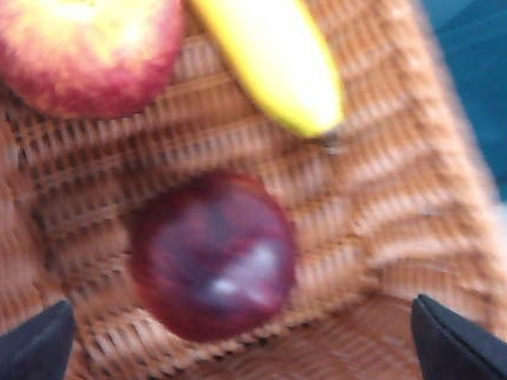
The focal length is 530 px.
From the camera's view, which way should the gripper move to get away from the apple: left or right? right
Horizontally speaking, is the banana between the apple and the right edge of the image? yes
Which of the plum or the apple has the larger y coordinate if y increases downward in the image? the plum
